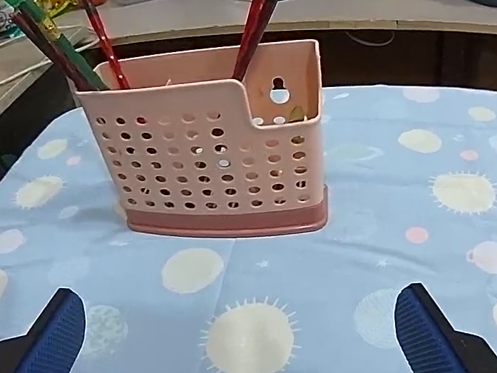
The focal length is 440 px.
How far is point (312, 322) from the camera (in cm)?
29.8
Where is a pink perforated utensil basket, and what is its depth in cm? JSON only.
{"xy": [218, 155], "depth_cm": 33.2}
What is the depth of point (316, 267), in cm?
33.7
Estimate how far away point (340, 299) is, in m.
0.309
